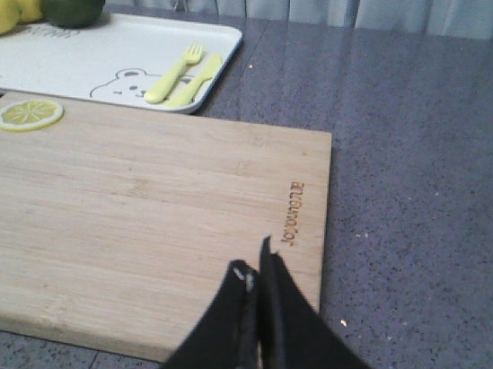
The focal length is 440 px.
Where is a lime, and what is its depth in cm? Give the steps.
Pixel: (73, 2)
Edge pixels: (41, 2), (104, 2)
Size in pixels = 104 − 41 = 63 px
True size ≈ 8.6 cm
Distance = focal length × true size / size in pixels = 440 × 8.6 / 63 = 60.1 cm
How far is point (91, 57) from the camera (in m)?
0.57
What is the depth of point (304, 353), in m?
0.07
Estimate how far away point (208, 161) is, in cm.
36.9
